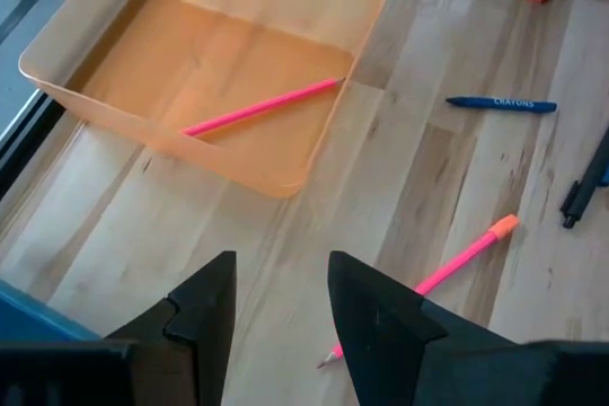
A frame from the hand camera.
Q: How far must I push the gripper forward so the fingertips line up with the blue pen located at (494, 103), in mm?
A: roughly 237 millimeters
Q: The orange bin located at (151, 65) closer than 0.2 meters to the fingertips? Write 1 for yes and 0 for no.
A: 0
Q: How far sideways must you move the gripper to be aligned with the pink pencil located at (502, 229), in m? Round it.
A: right: 0.18 meters
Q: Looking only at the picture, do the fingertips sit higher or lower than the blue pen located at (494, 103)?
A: lower
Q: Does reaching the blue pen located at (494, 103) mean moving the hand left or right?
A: right
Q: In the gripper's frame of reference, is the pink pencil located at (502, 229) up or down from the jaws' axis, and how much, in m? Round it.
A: down: 0.06 meters
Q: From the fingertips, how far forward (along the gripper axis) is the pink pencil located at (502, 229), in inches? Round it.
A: roughly 6 inches
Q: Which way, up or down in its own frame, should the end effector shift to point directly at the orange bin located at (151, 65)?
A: up
